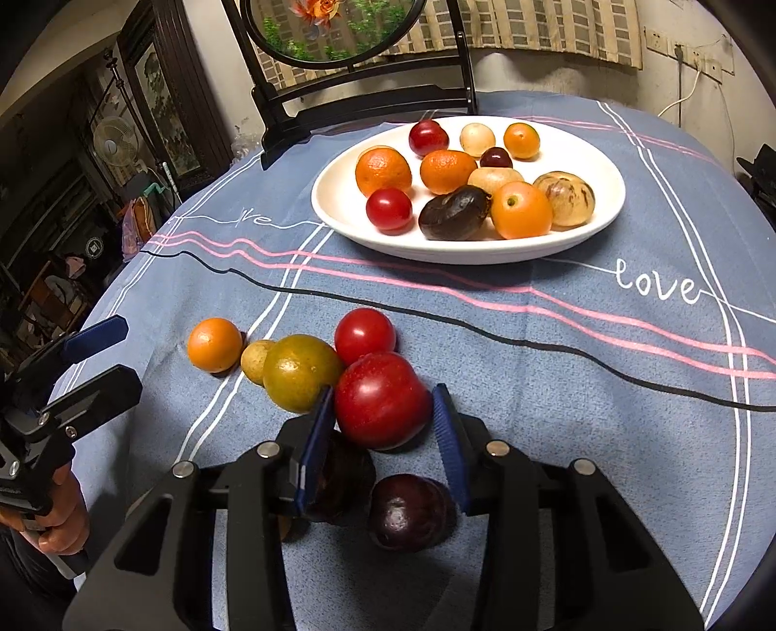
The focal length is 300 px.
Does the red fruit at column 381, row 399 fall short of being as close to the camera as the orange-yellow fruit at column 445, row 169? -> no
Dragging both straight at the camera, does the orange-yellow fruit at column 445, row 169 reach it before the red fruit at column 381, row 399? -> no
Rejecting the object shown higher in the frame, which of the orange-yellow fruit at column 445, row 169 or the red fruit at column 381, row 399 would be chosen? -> the red fruit
